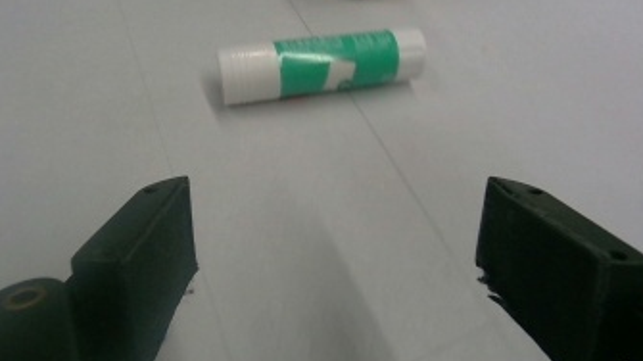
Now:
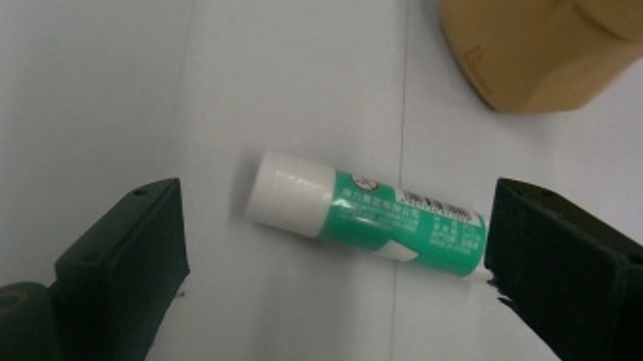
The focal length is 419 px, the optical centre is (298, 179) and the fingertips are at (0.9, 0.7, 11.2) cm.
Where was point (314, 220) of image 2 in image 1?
[274, 81]
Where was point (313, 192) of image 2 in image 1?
[264, 58]
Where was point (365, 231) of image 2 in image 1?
[311, 68]
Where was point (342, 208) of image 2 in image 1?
[287, 57]
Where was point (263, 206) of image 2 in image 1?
[234, 87]
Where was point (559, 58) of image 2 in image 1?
out of view
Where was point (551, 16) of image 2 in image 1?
out of view
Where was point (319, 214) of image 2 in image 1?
[275, 72]
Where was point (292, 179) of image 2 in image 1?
[245, 55]
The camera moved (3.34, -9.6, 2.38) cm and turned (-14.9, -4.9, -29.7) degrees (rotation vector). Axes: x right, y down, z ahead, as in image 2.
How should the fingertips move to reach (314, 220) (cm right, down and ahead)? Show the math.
In image 1: (274, 81)
Lens distortion: small
Corrected for the turn = (274, 81) rotated by (14.9, 4.9, 29.7) degrees = (395, -29)
Disparity in y = -29 - 220 = -249 px
Pixels from centre = -29 - 179 = -208 px
Depth = (focal length * move down - pixels from centre * move ahead) / disparity = (419 * (-9.6) - (-208) * 2.38) / (-249) = (-4022.4 - (-495.04)) / (-249) = -3527.36 / (-249) = 14.2 cm
Right of the camera = (x - centre x) * depth / focal length = (314 - 298) * 14.2 / 419 = 0.5 cm
Down from the camera = (y - centre y) * depth / focal length = (220 - 179) * 14.2 / 419 = 1.4 cm
From the fingertips = (right, down, depth) - fingertips = (0.5, 1.4, 14.2) - (0.9, 0.7, 11.2) = (-0.4, 0.7, 3.0) cm
Would the fingertips close on that exact spot? no
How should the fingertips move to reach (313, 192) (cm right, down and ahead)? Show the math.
In image 1: (264, 58)
Lens distortion: small
Corrected for the turn = (264, 58) rotated by (14.9, 4.9, 29.7) degrees = (399, -60)
Disparity in y = -60 - 192 = -252 px
Pixels from centre = -60 - 179 = -239 px
Depth = (focal length * move down - pixels from centre * move ahead) / disparity = (419 * (-9.6) - (-239) * 2.38) / (-252) = (-4022.4 - (-568.82)) / (-252) = -3453.58 / (-252) = 13.7 cm
Right of the camera = (x - centre x) * depth / focal length = (313 - 298) * 13.7 / 419 = 0.5 cm
Down from the camera = (y - centre y) * depth / focal length = (192 - 179) * 13.7 / 419 = 0.4 cm
From the fingertips = (right, down, depth) - fingertips = (0.5, 0.4, 13.7) - (0.9, 0.7, 11.2) = (-0.4, -0.3, 2.5) cm
Would the fingertips close on that exact spot? no
